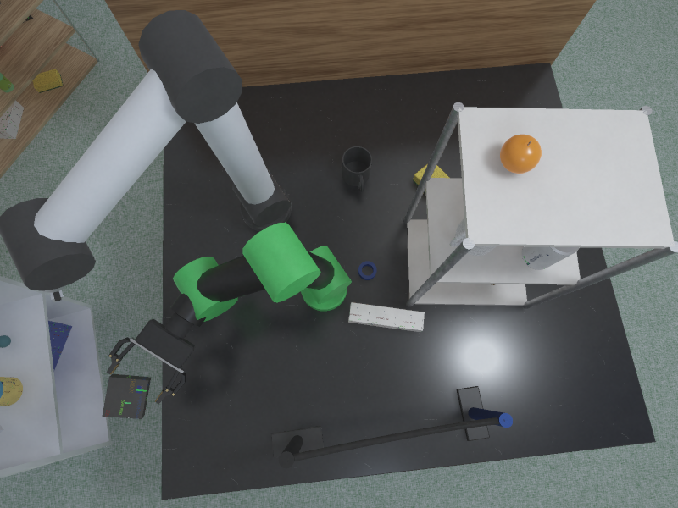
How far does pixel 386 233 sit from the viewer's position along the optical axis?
4.123ft

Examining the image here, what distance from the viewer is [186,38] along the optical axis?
0.628m

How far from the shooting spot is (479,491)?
1.650 m

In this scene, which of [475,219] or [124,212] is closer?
[475,219]

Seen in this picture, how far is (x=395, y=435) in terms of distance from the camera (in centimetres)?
90.4

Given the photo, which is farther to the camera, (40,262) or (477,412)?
(477,412)

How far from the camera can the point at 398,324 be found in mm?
1148

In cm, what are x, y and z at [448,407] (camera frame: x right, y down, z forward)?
(27.9, 39.1, 112.9)

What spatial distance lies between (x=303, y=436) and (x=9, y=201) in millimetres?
1733

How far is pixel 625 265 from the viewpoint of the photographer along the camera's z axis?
30.74 inches

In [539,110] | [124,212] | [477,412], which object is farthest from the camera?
[124,212]

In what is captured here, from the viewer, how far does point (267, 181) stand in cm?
105.9

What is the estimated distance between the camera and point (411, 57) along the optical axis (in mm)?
1333

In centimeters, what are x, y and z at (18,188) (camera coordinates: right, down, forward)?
(-141.3, -28.9, 195.9)

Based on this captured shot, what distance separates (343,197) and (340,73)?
0.403 metres

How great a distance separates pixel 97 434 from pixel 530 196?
1730mm

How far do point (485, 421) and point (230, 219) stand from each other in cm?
82.9
